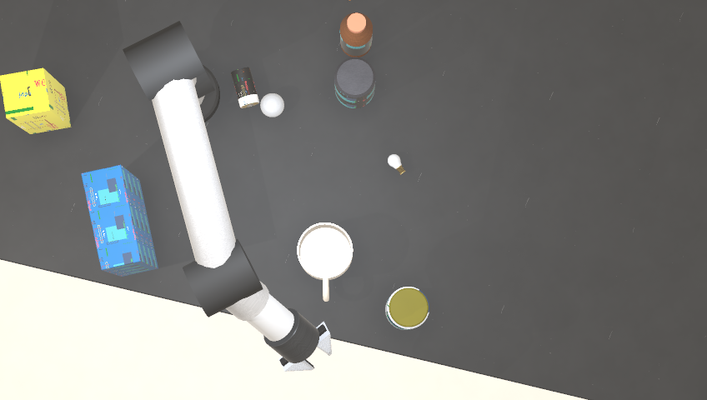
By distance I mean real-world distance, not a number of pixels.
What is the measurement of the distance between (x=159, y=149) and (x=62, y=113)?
6.86 inches

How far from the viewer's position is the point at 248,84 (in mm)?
2630

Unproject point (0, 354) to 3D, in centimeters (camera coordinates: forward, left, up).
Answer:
(332.6, 73.7, -32.3)

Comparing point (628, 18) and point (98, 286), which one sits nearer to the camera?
point (628, 18)

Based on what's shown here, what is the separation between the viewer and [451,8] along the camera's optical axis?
2.675m

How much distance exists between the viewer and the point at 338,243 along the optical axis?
8.641 ft

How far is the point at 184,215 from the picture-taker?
2.280m

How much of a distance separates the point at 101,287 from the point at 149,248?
806 mm

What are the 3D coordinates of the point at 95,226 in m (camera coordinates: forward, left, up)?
(2.415, 0.391, -0.040)

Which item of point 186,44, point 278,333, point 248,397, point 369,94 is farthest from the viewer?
point 248,397

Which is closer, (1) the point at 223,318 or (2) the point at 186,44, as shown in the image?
(2) the point at 186,44

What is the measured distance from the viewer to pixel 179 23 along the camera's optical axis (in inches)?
87.56

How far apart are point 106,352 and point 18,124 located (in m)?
0.901

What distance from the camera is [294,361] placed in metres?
2.417

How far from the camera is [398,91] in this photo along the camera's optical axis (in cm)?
266.2

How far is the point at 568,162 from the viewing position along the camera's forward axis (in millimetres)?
2652

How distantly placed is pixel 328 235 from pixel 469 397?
2.700 feet
